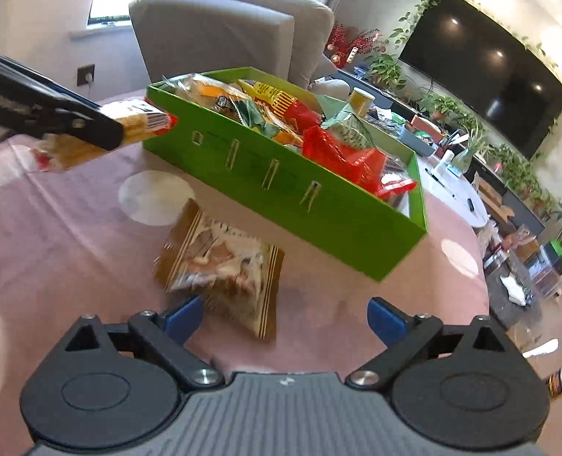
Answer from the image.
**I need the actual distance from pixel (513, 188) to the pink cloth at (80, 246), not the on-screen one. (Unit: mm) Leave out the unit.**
2783

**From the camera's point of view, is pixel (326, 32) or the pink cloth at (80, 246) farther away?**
pixel (326, 32)

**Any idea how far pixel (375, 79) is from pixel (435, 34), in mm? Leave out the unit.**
745

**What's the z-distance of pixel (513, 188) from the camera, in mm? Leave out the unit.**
1766

